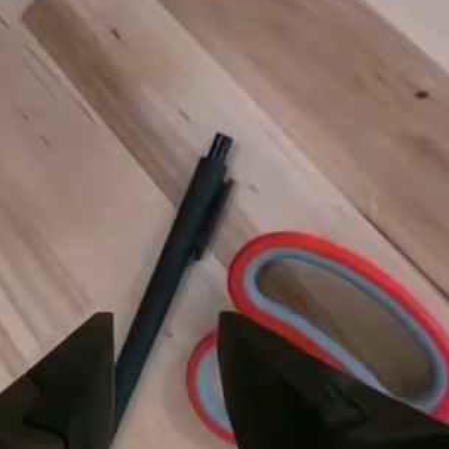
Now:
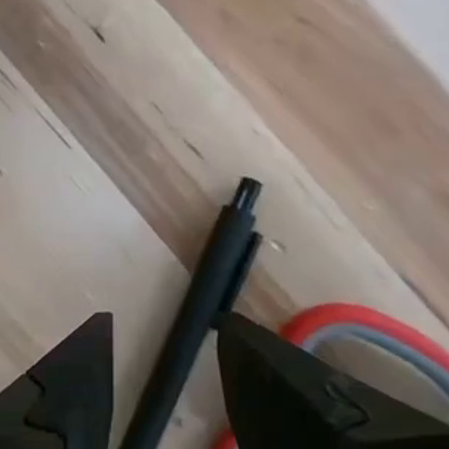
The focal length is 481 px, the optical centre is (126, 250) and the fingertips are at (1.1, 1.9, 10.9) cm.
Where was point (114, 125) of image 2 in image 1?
[126, 103]
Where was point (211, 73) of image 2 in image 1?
[200, 54]
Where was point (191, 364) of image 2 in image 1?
[175, 288]
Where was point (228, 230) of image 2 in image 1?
[204, 176]
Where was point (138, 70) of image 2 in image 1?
[144, 58]
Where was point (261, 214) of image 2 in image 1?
[236, 163]
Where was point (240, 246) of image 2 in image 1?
[214, 188]
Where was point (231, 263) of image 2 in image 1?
[207, 201]
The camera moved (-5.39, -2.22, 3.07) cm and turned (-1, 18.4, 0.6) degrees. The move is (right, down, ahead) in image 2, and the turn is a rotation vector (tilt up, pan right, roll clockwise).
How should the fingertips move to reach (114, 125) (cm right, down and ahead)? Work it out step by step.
Match in image 1: (126, 103)
Lens distortion: small
Corrected for the turn = (126, 103) rotated by (1, -18.4, -0.6) degrees = (-36, 86)
Disparity in x = -36 - 114 = -150 px
Pixels from centre = -36 - 126 = -162 px
Depth = (focal length · move right - pixels from centre · move ahead) / disparity = (481 · (-5.39) - (-162) · 3.07) / (-150) = (-2592.59 - (-497.34)) / (-150) = -2095.25 / (-150) = 14.0 cm
Right of the camera = (x - centre x) · depth / focal length = (114 - 126) · 14.0 / 481 = -0.3 cm
Down from the camera = (y - centre y) · depth / focal length = (125 - 250) · 14.0 / 481 = -3.6 cm
Offset = (right, down, depth) - fingertips = (-0.3, -3.6, 14.0) - (1.1, 1.9, 10.9) = (-1.4, -5.5, 3.1) cm
Between the fingers? no
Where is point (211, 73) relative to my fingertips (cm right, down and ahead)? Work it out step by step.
Match in image 1: (200, 54)
Lens distortion: small
Corrected for the turn = (200, 54) rotated by (1, -18.4, -0.6) degrees = (42, 43)
Disparity in x = 42 - 211 = -169 px
Pixels from centre = 42 - 126 = -84 px
Depth = (focal length · move right - pixels from centre · move ahead) / disparity = (481 · (-5.39) - (-84) · 3.07) / (-169) = (-2592.59 - (-257.88)) / (-169) = -2334.71 / (-169) = 13.8 cm
Right of the camera = (x - centre x) · depth / focal length = (211 - 126) · 13.8 / 481 = 2.4 cm
Down from the camera = (y - centre y) · depth / focal length = (73 - 250) · 13.8 / 481 = -5.1 cm
Offset = (right, down, depth) - fingertips = (2.4, -5.1, 13.8) - (1.1, 1.9, 10.9) = (1.3, -7.0, 2.9) cm
Between the fingers? no
